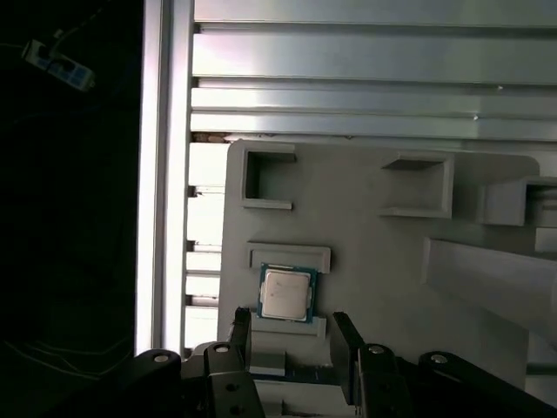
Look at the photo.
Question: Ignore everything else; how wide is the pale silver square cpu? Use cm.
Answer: about 3.4 cm

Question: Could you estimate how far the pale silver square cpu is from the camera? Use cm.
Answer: about 23.0 cm

